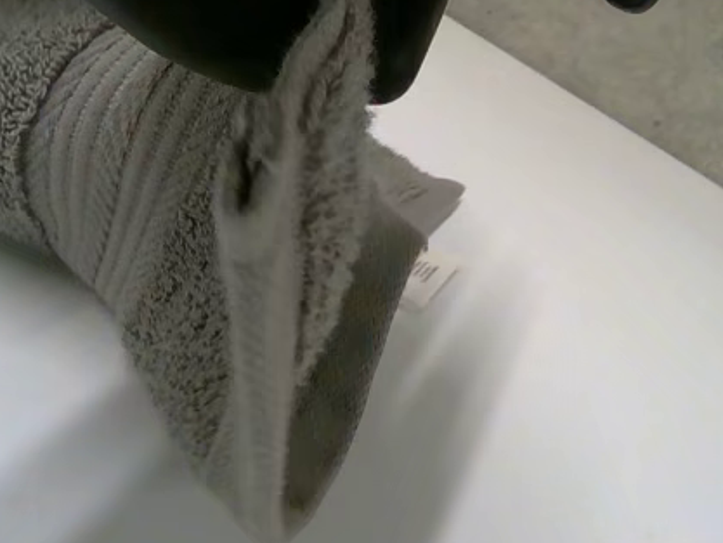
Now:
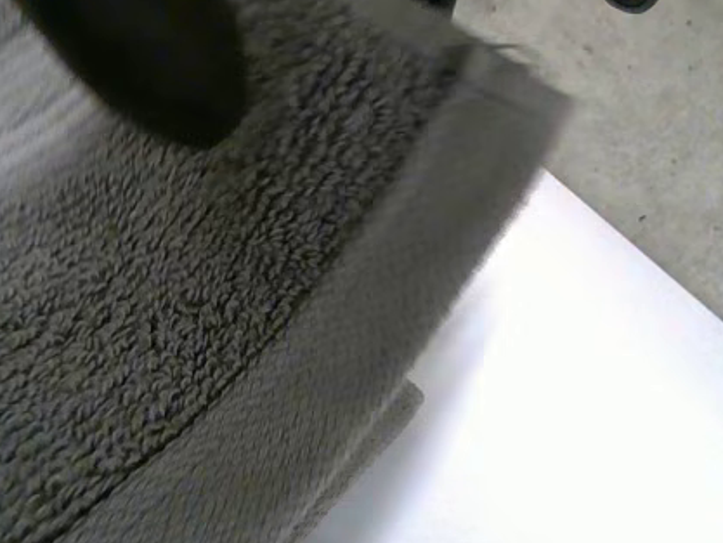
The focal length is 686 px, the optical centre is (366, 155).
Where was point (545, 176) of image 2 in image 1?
[579, 103]
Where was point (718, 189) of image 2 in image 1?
[711, 93]
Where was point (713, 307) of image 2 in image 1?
[718, 181]
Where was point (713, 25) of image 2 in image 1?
out of view
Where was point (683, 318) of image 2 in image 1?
[695, 191]
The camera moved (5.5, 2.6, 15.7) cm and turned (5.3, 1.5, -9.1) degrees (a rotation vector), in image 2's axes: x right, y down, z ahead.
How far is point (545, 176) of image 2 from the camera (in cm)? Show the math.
Match in image 1: (579, 103)
Lens distortion: small
Corrected for the turn = (579, 103) rotated by (-5.3, -1.5, 9.1) degrees = (560, 199)
Disparity in y = 199 - 176 = 23 px
Pixels from centre = 199 - 155 = 44 px
Depth = (focal length * move down - pixels from centre * move ahead) / disparity = (686 * 2.6 - 44 * 15.7) / 23 = (1783.6 - 690.8) / 23 = 1092.8 / 23 = 47.5 cm
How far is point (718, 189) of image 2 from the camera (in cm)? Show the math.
Match in image 1: (711, 93)
Lens distortion: small
Corrected for the turn = (711, 93) rotated by (-5.3, -1.5, 9.1) degrees = (689, 210)
Disparity in x = 689 - 718 = -29 px
Pixels from centre = 689 - 366 = 323 px
Depth = (focal length * move right - pixels from centre * move ahead) / disparity = (686 * 5.5 - 323 * 15.7) / (-29) = (3773 - 5071.1) / (-29) = -1298.1 / (-29) = 44.8 cm
